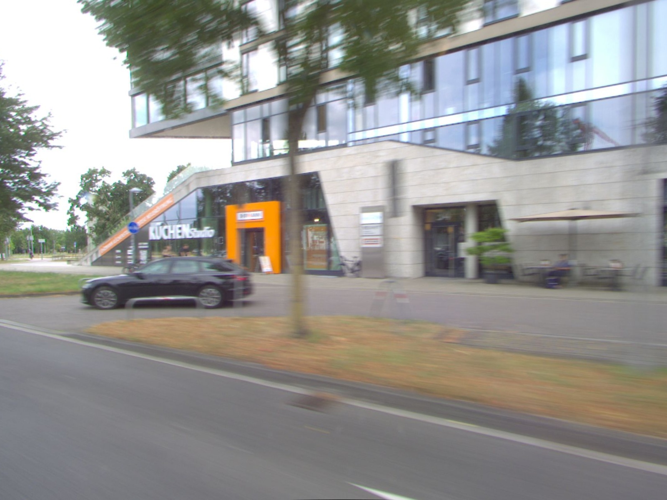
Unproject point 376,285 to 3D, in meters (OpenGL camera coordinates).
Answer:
(1.84, -1.46, -17.36)

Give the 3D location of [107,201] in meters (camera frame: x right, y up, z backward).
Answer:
(-41.23, 8.63, -75.96)

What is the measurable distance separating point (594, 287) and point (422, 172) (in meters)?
8.43

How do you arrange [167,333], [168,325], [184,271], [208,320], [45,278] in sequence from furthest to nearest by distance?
1. [45,278]
2. [184,271]
3. [208,320]
4. [168,325]
5. [167,333]

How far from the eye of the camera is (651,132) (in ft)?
15.2

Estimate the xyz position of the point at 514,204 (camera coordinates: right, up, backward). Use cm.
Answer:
(756, 183, -1699)

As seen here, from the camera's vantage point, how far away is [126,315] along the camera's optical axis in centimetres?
1042

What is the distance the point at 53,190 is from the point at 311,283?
46.8ft

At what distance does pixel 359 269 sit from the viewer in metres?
21.0

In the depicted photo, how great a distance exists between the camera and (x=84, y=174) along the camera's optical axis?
7223cm

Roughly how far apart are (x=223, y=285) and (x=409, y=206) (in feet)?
35.2

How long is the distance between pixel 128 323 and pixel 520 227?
14789mm

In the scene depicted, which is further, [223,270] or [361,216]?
[361,216]

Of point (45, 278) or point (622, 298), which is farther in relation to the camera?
point (45, 278)

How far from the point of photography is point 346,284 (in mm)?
18103

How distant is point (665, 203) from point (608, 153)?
2.56 metres

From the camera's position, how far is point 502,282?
17.5m

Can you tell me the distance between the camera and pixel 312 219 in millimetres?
37424

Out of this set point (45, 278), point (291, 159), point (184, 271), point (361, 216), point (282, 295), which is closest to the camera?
point (291, 159)

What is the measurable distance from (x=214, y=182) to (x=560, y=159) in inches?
787

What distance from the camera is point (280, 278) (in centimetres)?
2081

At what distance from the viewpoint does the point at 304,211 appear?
22.4 ft

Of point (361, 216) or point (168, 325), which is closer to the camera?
point (168, 325)
